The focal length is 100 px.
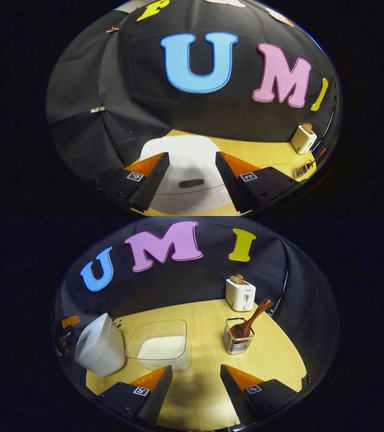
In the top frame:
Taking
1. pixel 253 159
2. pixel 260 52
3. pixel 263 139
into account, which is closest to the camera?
pixel 260 52

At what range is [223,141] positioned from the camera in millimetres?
558

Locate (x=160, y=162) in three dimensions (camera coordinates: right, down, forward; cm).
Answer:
(-4.3, 8.2, 10.7)

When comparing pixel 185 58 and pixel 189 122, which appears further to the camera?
pixel 189 122

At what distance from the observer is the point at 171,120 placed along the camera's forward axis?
606 mm

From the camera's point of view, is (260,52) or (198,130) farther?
(198,130)

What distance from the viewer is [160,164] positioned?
4.07 inches

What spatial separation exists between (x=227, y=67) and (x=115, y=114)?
717 mm

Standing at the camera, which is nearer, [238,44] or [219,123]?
[238,44]

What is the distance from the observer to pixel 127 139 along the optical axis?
0.588m

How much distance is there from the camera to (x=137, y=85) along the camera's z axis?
20.35 inches

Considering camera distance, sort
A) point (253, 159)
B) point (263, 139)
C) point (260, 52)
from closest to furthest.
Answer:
point (260, 52), point (253, 159), point (263, 139)

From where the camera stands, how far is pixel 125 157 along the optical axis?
1.795ft

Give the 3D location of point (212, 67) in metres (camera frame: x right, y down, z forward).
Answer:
(0.084, -0.186, 0.372)

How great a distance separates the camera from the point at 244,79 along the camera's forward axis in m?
0.354

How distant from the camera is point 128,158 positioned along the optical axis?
0.567m

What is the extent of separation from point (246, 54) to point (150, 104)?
1.928 ft

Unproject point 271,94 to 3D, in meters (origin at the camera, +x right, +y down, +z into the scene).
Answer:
(0.361, -0.073, 0.337)

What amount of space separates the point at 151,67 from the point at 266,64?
53.9 cm

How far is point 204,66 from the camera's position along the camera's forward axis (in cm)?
37.7

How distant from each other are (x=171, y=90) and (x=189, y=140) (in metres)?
0.284

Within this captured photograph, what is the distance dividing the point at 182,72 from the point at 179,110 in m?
0.233

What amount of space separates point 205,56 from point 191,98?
9.10 inches
